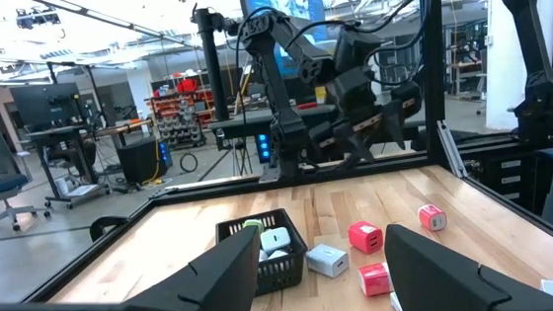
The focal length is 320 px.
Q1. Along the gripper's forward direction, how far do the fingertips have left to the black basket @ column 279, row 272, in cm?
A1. Measured along the approach axis, the fingertips are short of the black basket @ column 279, row 272 by 23.4 cm.

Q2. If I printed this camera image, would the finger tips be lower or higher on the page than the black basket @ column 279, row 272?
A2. In the camera image, the finger tips appear higher than the black basket @ column 279, row 272.

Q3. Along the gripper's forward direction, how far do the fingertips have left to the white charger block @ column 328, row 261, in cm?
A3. Measured along the approach axis, the fingertips are short of the white charger block @ column 328, row 261 by 26.0 cm.

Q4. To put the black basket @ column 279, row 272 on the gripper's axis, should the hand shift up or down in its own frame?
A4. For pointing at the black basket @ column 279, row 272, the required vertical shift in the gripper frame is down.

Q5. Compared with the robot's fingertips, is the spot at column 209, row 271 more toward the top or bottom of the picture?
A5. The spot at column 209, row 271 is closer to the bottom edge than the robot's fingertips.

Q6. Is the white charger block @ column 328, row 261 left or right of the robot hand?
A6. Aligning the TCP with the white charger block @ column 328, row 261 requires a shift to the right.

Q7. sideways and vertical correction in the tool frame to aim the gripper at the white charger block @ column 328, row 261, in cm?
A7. In the end effector's frame, pointing the fingers straight at the white charger block @ column 328, row 261 calls for a shift of 3.2 cm to the right and 18.5 cm down.

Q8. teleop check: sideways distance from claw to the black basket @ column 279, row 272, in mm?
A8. In the left-right direction, the black basket @ column 279, row 272 is displaced from the claw by 30 mm to the left.

